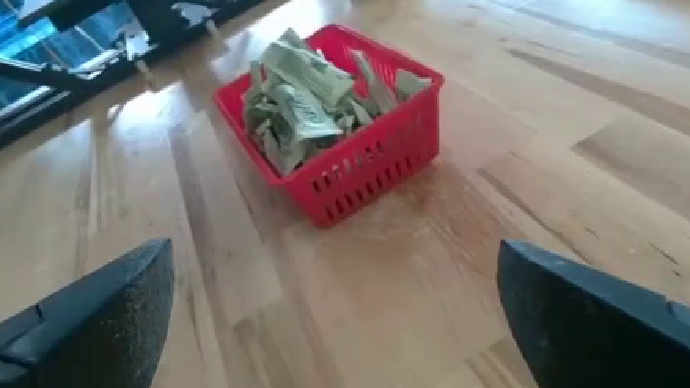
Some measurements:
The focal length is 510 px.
For point <466, 88> and point <362, 219>, how much farther from the camera is the first (metres)? Roughly is fine. Just the number. -> 0.06
For point <241, 66> and point <165, 172>, how much farther from the camera is the first (metres)? Roughly is fine. Just the number. -> 0.11
Can you measure point <406, 164> to point <321, 183> (metres)? Roughly is fine. Just the number. -> 0.06
